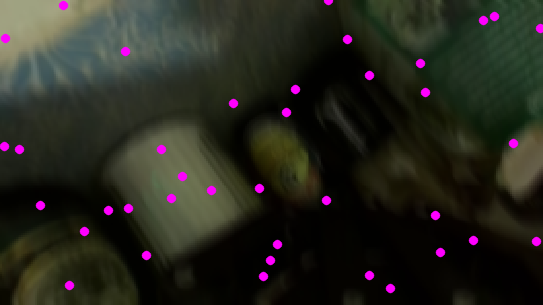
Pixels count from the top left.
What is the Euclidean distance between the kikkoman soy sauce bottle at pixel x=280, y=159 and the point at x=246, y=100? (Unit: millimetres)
46 millimeters
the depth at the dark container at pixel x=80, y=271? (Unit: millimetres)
125 millimeters
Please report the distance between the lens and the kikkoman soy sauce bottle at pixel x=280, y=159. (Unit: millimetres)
212 millimeters
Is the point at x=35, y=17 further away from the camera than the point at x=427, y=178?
No
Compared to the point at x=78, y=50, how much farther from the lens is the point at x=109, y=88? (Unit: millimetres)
22 millimeters
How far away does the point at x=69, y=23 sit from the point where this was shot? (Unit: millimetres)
91 millimeters
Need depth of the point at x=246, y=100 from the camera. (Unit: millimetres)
209 millimeters
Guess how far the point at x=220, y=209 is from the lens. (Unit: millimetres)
156 millimeters
